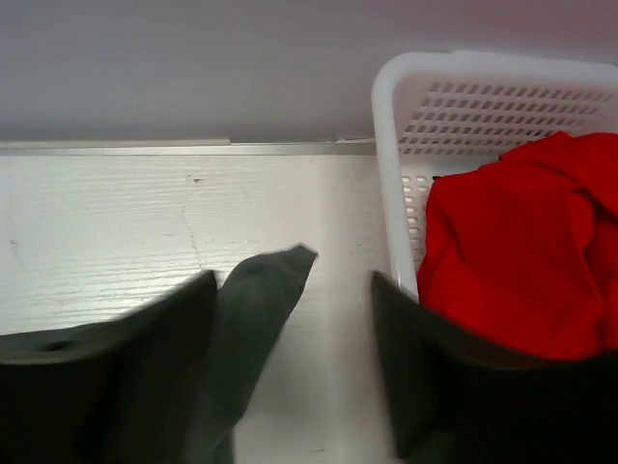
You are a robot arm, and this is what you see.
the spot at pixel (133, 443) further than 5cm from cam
yes
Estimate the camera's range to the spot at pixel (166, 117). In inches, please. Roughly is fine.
11in
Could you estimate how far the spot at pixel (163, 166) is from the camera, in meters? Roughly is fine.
0.30m
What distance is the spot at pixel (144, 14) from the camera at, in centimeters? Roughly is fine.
19cm
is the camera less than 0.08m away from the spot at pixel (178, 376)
no
